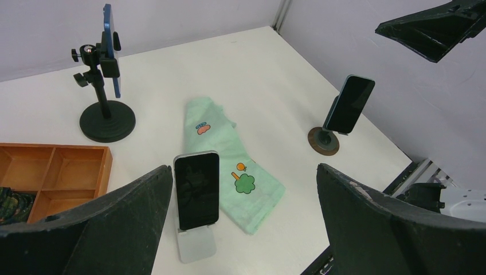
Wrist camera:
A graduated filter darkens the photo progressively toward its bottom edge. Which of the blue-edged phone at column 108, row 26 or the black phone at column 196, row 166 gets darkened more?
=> The black phone
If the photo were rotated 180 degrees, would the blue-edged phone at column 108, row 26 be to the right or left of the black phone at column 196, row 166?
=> Right
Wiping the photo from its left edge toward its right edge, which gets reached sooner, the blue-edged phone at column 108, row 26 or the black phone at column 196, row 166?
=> The blue-edged phone
